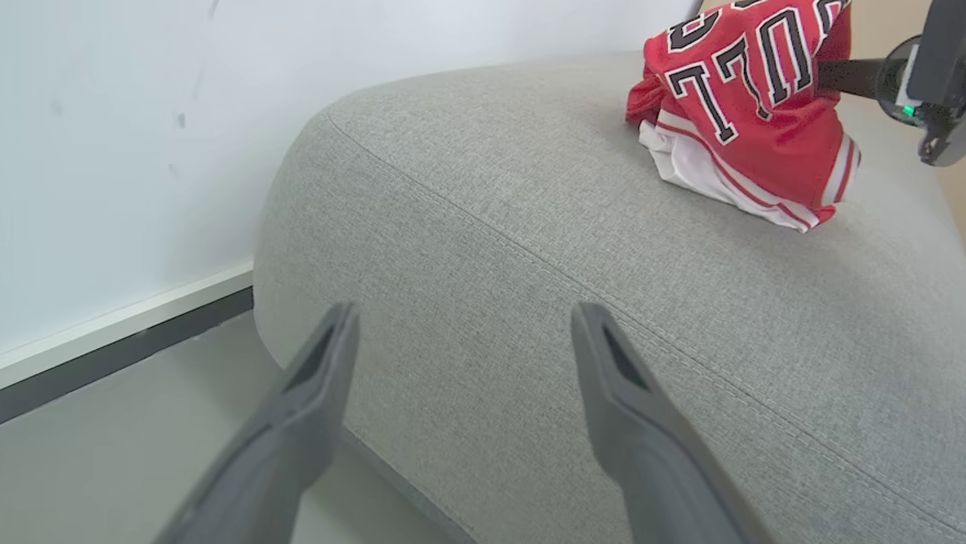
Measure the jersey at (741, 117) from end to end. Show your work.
Physical span: about 13.8 cm
Opposite edges: (733, 2), (748, 212)
Span in the image = sqrt((748 - 733)^2 + (212 - 2)^2) = 211 px
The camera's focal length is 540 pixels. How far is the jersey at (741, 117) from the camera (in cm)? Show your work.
Distance = focal length * physical span / span in the image = 540 * 13.8 / 211 = 35.3 cm
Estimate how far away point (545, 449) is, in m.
0.318
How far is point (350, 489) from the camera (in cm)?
50.5
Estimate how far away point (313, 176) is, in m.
0.372
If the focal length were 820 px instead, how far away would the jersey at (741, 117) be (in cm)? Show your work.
Distance = focal length * physical span / span in the image = 820 * 13.8 / 211 = 53.6 cm
